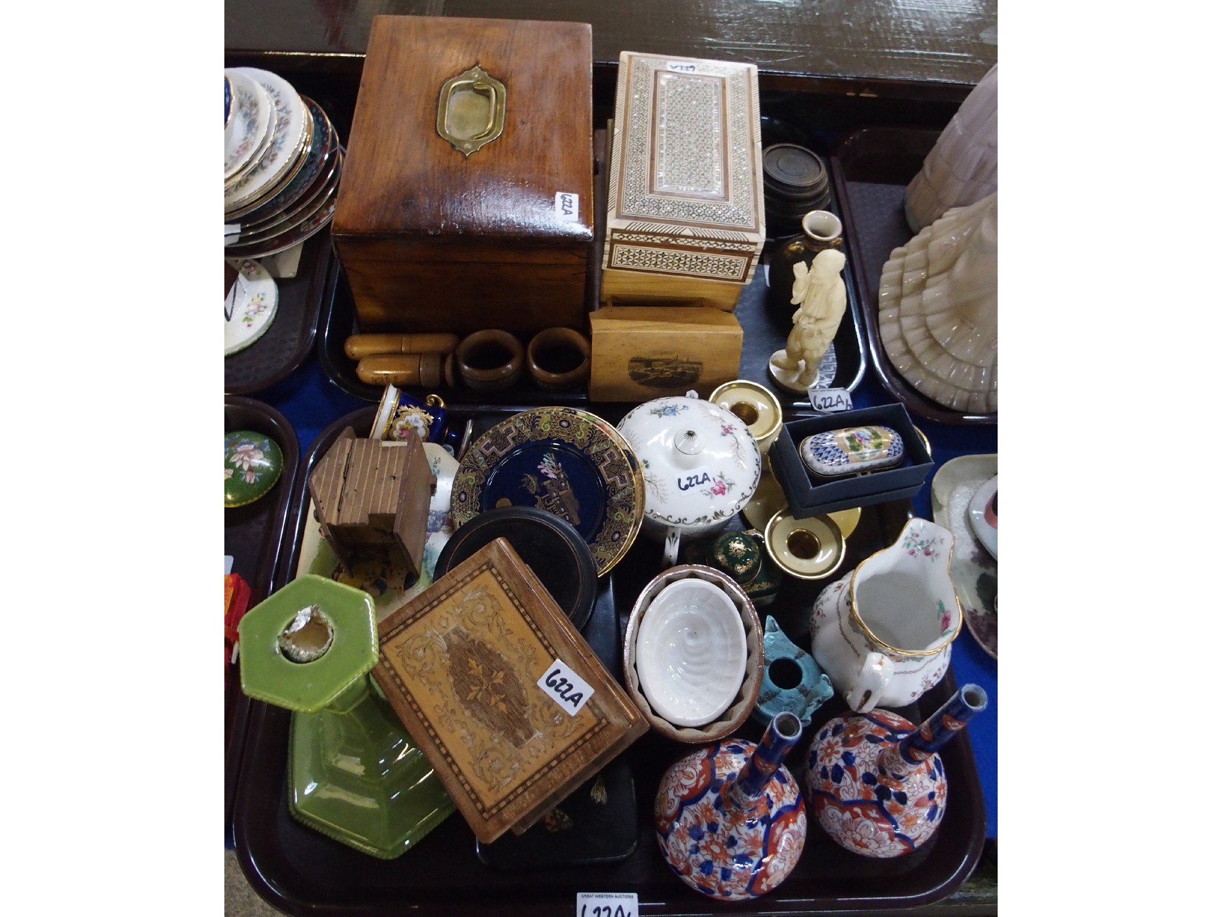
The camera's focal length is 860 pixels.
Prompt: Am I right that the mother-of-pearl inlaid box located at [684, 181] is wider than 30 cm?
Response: Nope.

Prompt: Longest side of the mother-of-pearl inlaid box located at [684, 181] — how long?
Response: 18.4 cm.

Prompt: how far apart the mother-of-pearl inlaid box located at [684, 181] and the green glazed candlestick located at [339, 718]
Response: 44.5 cm.

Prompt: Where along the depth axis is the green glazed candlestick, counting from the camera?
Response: 51.4 cm.

